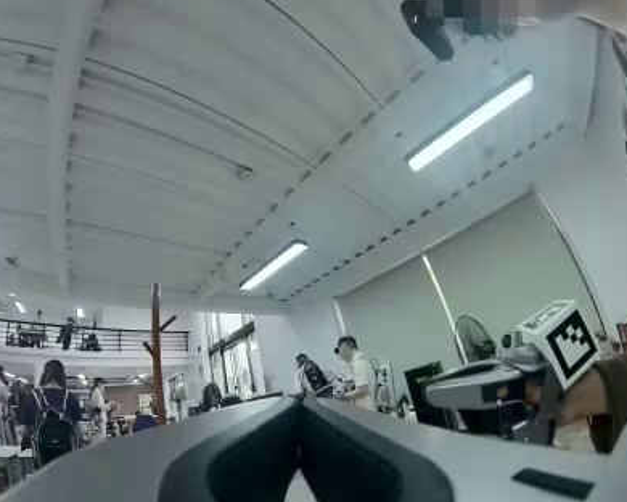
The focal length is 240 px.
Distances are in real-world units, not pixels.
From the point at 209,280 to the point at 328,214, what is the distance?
1.90 m

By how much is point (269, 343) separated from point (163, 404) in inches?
173.78

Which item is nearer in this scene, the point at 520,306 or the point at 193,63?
the point at 193,63

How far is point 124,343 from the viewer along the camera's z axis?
170.16 inches

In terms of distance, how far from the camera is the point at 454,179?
9.087 ft

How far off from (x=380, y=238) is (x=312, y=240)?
1.11 metres

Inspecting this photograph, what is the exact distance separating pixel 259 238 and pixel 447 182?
7.756 ft

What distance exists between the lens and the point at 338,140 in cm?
195.7

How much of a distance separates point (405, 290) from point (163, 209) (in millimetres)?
3343

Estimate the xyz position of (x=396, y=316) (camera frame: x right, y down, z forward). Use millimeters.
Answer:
(1293, 987, 3587)

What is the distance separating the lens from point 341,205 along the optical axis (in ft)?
8.87

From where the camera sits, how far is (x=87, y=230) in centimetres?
183.0

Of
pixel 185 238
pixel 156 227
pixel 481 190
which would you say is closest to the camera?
pixel 156 227

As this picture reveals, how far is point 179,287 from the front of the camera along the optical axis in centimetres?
326.5

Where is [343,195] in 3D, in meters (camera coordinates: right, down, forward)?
(0.314, -0.587, 2.558)

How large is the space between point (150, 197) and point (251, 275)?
4.678ft

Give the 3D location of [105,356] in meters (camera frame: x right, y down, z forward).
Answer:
(-4.680, 2.268, 4.015)

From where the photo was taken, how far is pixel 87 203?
5.302 feet

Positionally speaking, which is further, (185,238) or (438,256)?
(438,256)

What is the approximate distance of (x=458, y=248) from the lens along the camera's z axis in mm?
3177

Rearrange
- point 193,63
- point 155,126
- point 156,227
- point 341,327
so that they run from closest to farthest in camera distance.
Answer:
point 193,63 → point 155,126 → point 156,227 → point 341,327

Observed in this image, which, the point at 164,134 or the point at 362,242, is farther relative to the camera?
the point at 362,242

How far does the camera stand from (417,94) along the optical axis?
5.524 ft
